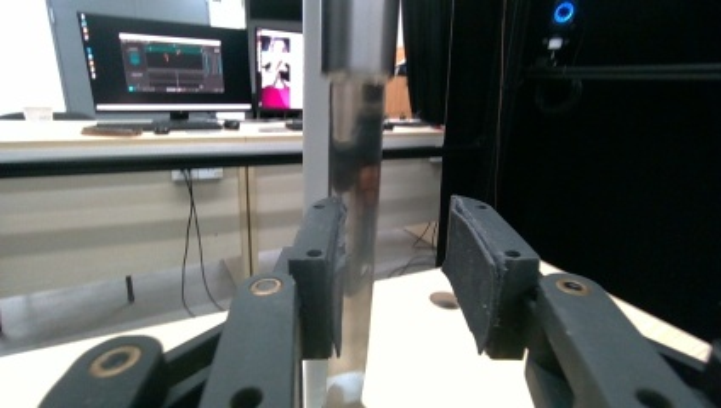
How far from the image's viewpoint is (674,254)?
3.395 ft

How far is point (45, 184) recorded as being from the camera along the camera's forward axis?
1096 mm

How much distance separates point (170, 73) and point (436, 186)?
1.289 m

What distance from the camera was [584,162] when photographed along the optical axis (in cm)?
124.0

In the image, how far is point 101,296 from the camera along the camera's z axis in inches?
60.27

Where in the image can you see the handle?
[356,211]

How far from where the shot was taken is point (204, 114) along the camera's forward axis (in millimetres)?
1572

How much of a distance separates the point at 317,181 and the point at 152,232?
4.371 ft

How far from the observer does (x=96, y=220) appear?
1.183 meters

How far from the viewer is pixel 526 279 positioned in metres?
0.075

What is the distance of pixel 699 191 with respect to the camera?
96.8 cm

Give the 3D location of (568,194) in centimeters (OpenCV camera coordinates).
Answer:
(74.1, -3.1, 130.0)

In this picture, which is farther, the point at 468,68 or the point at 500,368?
the point at 468,68

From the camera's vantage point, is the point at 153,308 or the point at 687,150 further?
the point at 153,308

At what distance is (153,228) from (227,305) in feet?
1.455

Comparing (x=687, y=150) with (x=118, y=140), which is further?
(x=118, y=140)

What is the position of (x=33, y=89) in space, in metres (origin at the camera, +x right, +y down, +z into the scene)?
(-2.758, -0.962, 3.081)

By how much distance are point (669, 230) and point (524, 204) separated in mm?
487
